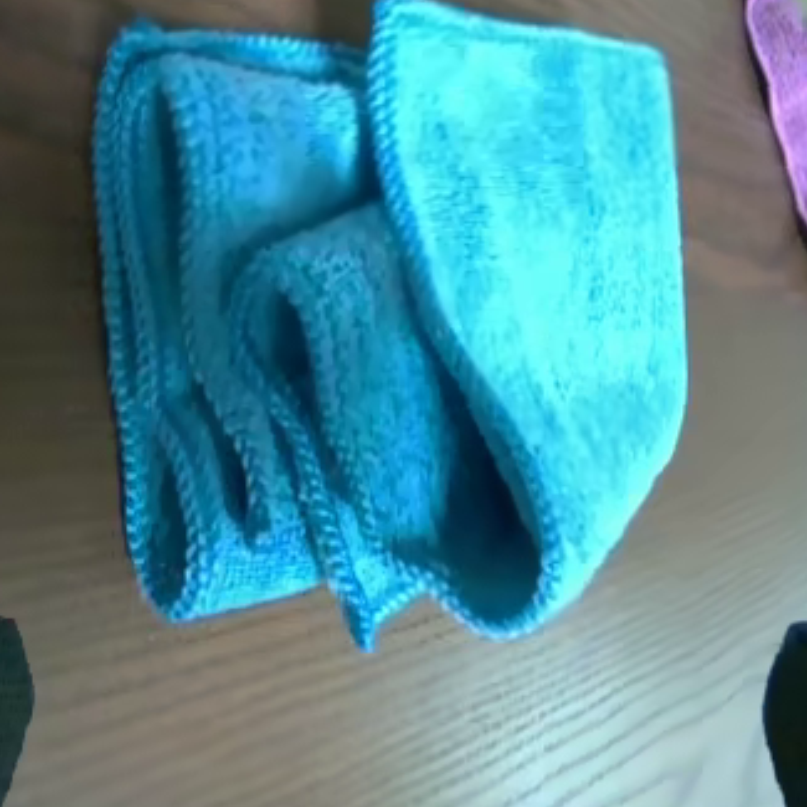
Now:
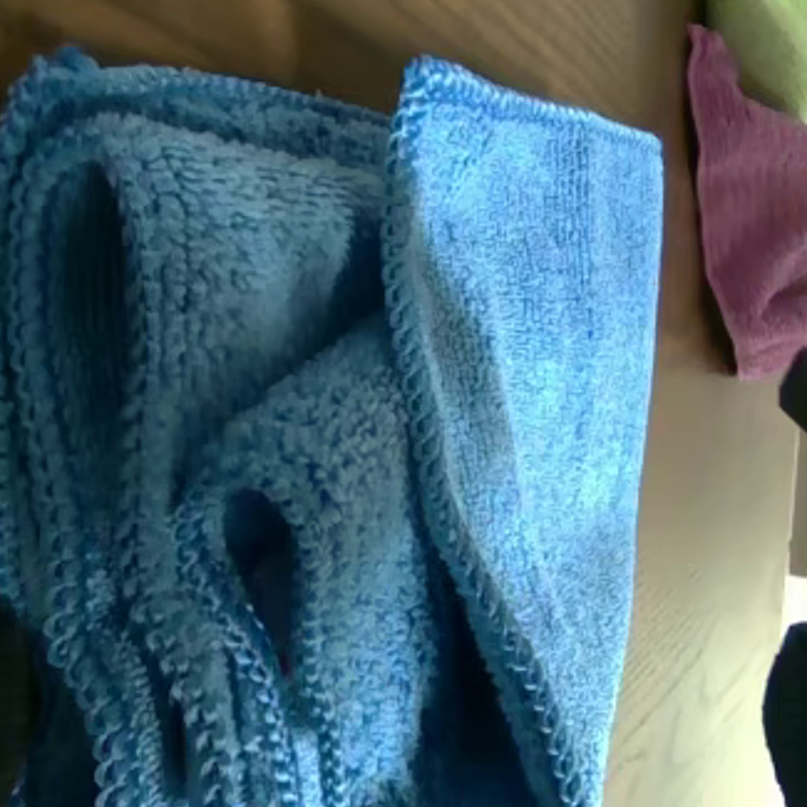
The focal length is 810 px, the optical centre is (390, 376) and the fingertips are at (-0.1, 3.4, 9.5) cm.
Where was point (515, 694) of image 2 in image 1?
[506, 458]
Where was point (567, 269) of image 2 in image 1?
[562, 158]
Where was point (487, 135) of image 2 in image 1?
[467, 52]
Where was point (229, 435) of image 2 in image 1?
[256, 257]
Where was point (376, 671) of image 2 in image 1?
[396, 447]
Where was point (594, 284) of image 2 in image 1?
[591, 170]
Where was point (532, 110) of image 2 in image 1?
[512, 32]
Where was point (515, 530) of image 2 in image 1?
[517, 356]
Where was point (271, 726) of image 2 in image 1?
[311, 474]
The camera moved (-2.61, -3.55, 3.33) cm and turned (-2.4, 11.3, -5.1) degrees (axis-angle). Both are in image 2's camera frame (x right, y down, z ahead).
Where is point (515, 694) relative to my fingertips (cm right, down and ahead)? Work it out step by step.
Same point in image 1: (506, 458)
Lens distortion: small
Corrected for the turn = (506, 458) rotated by (2.4, -11.3, 5.1) degrees = (339, 426)
Shift in y = 426 - 694 = -268 px
Pixels from centre = 426 - 376 = 50 px
Depth = (focal length × move down - pixels from centre × move ahead) / shift = (810 × (-3.55) - 50 × 3.33) / (-268) = (-2875.5 - 166.5) / (-268) = -3042 / (-268) = 11.4 cm
Right of the camera = (x - centre x) × depth / focal length = (515 - 390) × 11.4 / 810 = 1.8 cm
Down from the camera = (y - centre y) × depth / focal length = (694 - 376) × 11.4 / 810 = 4.5 cm
Offset = (right, down, depth) - fingertips = (1.8, 4.5, 11.4) - (-0.1, 3.4, 9.5) = (1.9, 1.1, 1.9) cm
Between the fingers? no
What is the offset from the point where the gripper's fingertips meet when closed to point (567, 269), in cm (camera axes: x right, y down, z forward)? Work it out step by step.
Same point in image 1: (562, 158)
Lens distortion: small
Corrected for the turn = (562, 158) rotated by (2.4, -11.3, 5.1) degrees = (421, 136)
Shift in x = 421 - 567 = -146 px
Pixels from centre = 421 - 390 = 31 px
Depth = (focal length × move right - pixels from centre × move ahead) / shift = (810 × (-2.61) - 31 × 3.33) / (-146) = (-2114.1 - 103.23) / (-146) = -2217.33 / (-146) = 15.2 cm
Right of the camera = (x - centre x) × depth / focal length = (567 - 390) × 15.2 / 810 = 3.3 cm
Down from the camera = (y - centre y) × depth / focal length = (269 - 376) × 15.2 / 810 = -2.0 cm
Offset = (right, down, depth) - fingertips = (3.3, -2.0, 15.2) - (-0.1, 3.4, 9.5) = (3.4, -5.4, 5.7) cm
Between the fingers? no
